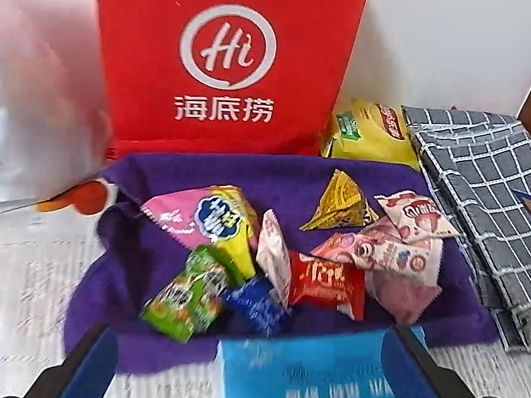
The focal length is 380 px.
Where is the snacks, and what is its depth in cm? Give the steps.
Position in the image: (281, 259)
Edge pixels: (262, 226), (288, 300)
Span in the image = sqrt((288 - 262)**2 + (300 - 226)**2) = 78 px
Actual span ~ 6.4 cm
Depth = focal length * actual span / span in the image = 380 * 6.4 / 78 = 31.2 cm
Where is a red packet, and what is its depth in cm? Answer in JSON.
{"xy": [326, 284], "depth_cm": 31.2}
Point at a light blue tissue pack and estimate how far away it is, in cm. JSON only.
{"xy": [311, 397], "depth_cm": 21.4}
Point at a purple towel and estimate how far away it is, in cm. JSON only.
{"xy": [158, 348], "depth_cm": 25.0}
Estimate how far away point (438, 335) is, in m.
0.292
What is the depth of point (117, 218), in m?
0.315
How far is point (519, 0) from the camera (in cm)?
38.0
